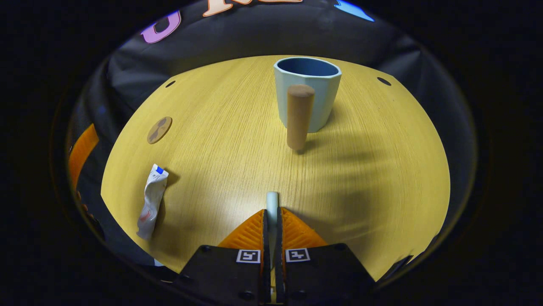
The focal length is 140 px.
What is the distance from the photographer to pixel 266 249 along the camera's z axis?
7.2 centimetres

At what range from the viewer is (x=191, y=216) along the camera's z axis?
150mm

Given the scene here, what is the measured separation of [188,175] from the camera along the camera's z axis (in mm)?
181

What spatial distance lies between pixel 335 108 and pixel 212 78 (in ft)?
1.209

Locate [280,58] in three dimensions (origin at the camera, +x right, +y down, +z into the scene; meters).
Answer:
(0.030, -0.393, 0.359)

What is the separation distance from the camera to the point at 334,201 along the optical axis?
0.143 meters

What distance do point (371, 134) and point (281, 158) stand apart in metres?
0.160

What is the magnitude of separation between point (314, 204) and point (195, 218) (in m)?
0.160

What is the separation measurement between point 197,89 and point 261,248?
0.435 m

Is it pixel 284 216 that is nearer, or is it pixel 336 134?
pixel 284 216

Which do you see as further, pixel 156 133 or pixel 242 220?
pixel 156 133

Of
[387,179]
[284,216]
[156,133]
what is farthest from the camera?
[156,133]

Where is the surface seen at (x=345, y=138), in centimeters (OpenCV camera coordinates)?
(10.9, -3.1, 18.0)

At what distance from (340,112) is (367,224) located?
20.3 cm

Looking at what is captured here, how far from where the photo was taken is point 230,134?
20.8 cm

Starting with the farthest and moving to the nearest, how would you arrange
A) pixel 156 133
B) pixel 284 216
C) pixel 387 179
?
pixel 156 133 > pixel 387 179 > pixel 284 216

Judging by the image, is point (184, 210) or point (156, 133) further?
point (156, 133)

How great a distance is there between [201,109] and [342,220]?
336 mm

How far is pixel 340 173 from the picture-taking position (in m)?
0.158

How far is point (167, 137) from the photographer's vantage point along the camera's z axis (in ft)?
0.743

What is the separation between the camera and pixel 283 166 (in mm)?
173

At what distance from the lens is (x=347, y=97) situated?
8.74 inches

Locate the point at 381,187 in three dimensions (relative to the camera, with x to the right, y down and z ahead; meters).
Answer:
(0.154, 0.048, 0.139)
